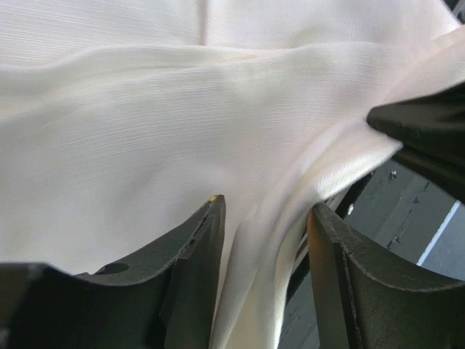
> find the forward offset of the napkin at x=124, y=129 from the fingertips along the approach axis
1.8 centimeters
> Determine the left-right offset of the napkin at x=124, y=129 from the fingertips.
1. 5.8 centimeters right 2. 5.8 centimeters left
2.
